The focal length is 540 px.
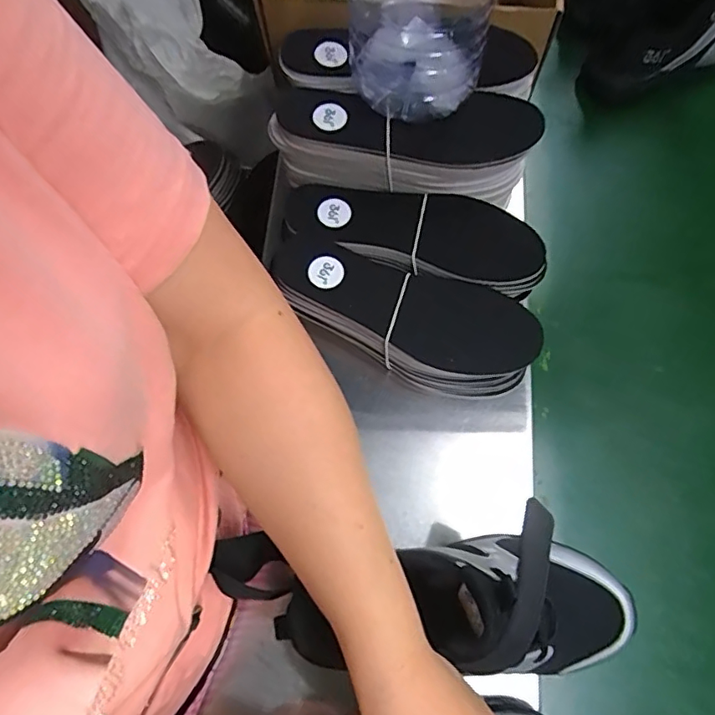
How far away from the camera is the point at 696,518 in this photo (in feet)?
1.43

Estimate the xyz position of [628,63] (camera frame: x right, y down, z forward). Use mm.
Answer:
(280, -303, 553)

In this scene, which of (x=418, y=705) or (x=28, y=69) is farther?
(x=418, y=705)

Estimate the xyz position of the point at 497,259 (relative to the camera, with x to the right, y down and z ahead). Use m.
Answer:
(0.113, -0.078, 0.431)

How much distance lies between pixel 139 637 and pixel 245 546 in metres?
0.08

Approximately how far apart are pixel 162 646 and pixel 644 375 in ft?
1.41

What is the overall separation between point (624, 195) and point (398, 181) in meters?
0.30

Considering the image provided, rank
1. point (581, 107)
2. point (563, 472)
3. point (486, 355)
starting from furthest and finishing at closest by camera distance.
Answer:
point (581, 107)
point (563, 472)
point (486, 355)

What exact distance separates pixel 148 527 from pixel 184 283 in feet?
0.37

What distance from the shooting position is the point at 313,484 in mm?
255

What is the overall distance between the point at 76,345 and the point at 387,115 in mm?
338

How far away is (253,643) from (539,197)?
56.3 cm

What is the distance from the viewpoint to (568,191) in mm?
623

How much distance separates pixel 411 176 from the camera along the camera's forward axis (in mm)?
438

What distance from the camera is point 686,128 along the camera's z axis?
577 millimetres

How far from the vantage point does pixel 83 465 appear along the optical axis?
177 millimetres

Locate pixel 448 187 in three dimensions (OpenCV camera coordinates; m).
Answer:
(0.076, -0.140, 0.449)

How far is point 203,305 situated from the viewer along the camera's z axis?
245 millimetres

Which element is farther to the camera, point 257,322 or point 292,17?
point 292,17

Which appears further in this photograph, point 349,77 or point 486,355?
point 349,77

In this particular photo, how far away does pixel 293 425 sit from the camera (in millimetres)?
254

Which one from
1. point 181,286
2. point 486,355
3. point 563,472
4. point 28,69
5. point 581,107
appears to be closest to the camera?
point 28,69

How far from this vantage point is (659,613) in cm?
40.3
